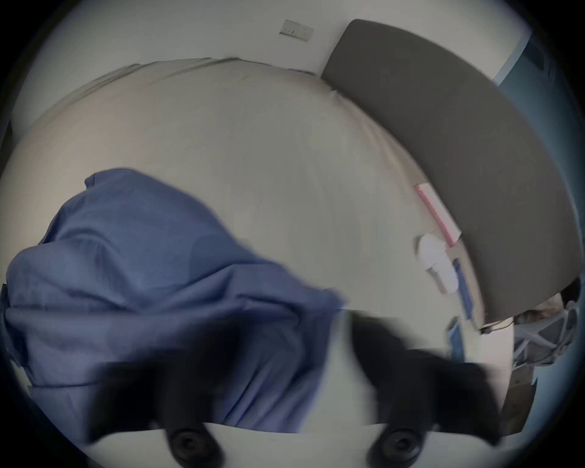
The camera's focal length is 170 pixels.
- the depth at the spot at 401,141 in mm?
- 371 mm
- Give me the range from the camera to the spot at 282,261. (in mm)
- 134 mm
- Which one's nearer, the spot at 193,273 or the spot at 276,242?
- The spot at 193,273
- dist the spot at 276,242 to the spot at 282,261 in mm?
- 17 mm
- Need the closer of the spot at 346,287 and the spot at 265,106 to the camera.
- The spot at 346,287
